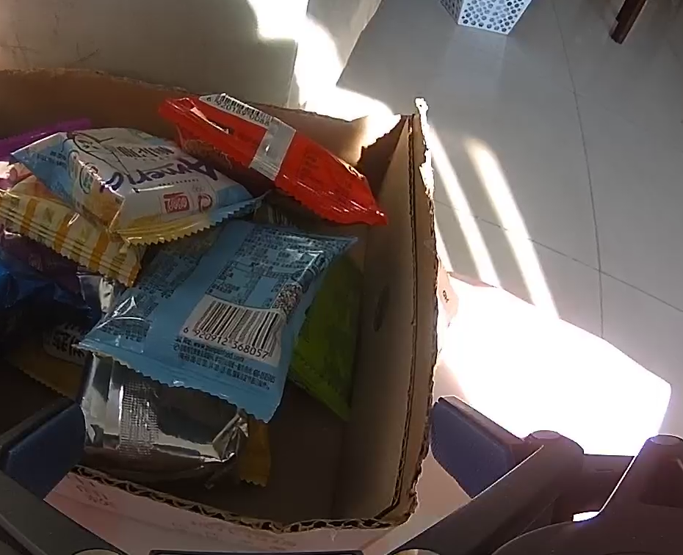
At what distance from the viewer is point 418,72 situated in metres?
1.06

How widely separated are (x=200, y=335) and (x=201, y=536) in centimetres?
8.2

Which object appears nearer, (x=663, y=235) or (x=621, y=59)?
(x=663, y=235)

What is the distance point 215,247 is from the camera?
19.1cm

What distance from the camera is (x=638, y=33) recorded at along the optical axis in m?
1.74

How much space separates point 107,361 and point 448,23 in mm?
1310

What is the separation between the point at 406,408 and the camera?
16.5cm

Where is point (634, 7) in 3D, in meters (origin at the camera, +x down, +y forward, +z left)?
(-0.889, 1.503, -1.027)

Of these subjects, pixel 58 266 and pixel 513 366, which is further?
pixel 513 366

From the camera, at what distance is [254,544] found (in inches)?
7.00

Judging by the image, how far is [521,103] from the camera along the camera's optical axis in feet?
3.62

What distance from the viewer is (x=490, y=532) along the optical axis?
0.221ft

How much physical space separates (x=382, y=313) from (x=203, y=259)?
3.04 inches

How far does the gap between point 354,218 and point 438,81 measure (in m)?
0.96

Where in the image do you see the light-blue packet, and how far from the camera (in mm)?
[222,306], 171 mm

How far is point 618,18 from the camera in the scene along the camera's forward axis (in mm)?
1738

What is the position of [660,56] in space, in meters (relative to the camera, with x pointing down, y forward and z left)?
(-0.792, 1.664, -1.213)

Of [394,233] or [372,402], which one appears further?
[394,233]
